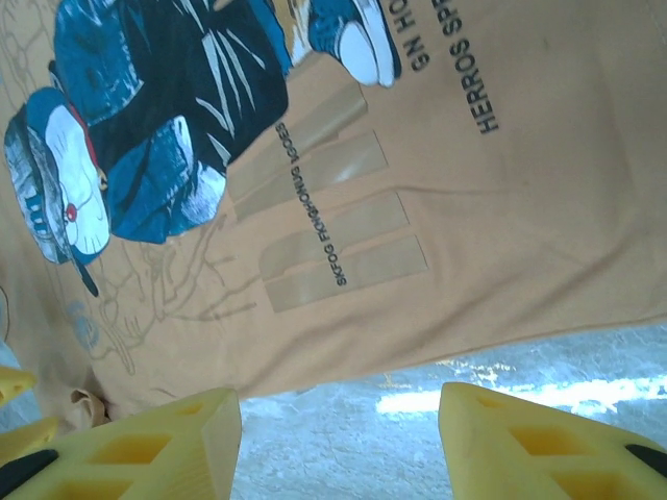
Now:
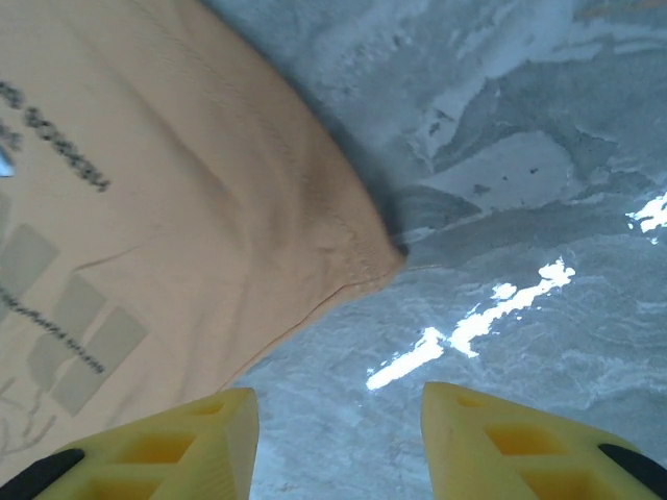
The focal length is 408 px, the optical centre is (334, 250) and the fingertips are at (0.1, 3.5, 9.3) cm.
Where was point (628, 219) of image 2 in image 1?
out of view
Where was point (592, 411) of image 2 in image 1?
out of view
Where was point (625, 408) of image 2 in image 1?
out of view
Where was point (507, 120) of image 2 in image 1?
out of view
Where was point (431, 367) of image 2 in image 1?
out of view
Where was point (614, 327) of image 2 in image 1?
out of view
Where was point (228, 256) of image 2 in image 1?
[588, 235]
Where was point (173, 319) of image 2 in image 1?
[471, 267]
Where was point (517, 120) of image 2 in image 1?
out of view
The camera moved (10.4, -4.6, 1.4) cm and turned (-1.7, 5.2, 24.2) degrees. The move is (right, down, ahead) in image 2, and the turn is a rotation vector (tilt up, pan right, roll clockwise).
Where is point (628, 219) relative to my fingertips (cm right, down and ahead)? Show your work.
Match in image 1: out of view, so can't triangulate
Depth ≈ 9.8 cm
Right of the camera = (x - centre x) × depth / focal length = (628 - 334) × 9.8 / 408 = 7.1 cm
Down from the camera = (y - centre y) × depth / focal length = (219 - 250) × 9.8 / 408 = -0.7 cm
Offset = (right, down, depth) - fingertips = (7.1, -0.7, 9.8) - (0.1, 3.5, 9.3) = (7.0, -4.2, 0.5) cm
If I closed now, would that point be between the fingertips? no
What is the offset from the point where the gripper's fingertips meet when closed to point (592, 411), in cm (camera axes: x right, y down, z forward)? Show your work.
Match in image 1: out of view, so can't triangulate
Depth ≈ 12.3 cm
Right of the camera = (x - centre x) × depth / focal length = (592 - 334) × 12.3 / 408 = 7.8 cm
Down from the camera = (y - centre y) × depth / focal length = (411 - 250) × 12.3 / 408 = 4.9 cm
Offset = (right, down, depth) - fingertips = (7.8, 4.9, 12.3) - (0.1, 3.5, 9.3) = (7.7, 1.4, 3.0) cm
If I closed now, would that point be between the fingertips? no
